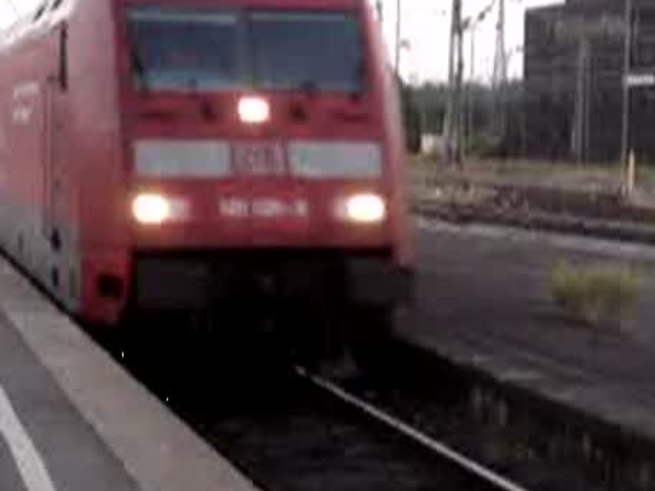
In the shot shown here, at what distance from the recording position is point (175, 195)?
538 inches

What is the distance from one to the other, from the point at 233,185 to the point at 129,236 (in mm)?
813

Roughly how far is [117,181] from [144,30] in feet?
3.75

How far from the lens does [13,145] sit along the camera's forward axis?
63.3 feet

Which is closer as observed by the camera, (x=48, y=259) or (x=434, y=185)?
(x=48, y=259)

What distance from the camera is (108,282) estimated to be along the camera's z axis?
1387cm

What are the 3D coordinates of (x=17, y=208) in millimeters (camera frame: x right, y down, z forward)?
(-2934, -347, 19057)

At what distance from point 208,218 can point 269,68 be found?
1.23 m

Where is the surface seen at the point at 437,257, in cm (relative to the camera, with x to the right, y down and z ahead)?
(135, 15, 2467)

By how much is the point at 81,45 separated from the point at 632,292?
5745mm

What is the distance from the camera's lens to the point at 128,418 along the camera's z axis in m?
11.1

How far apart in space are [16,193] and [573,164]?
62.1 m

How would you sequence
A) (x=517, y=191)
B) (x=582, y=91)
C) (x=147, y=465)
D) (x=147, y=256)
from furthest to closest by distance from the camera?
(x=582, y=91) → (x=517, y=191) → (x=147, y=256) → (x=147, y=465)

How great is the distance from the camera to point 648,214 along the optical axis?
38.0 m

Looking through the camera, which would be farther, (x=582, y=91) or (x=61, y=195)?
(x=582, y=91)

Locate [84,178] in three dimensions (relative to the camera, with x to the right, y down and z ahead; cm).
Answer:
(-171, -47, 1411)

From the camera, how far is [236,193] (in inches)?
543

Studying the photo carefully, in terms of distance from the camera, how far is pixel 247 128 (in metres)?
13.9

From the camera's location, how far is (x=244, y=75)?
14088mm

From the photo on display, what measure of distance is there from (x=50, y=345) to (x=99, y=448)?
419 centimetres

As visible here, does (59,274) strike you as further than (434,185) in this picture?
No

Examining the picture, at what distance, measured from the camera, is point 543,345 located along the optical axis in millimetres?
15674

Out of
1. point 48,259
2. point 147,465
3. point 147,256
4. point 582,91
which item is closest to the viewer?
point 147,465
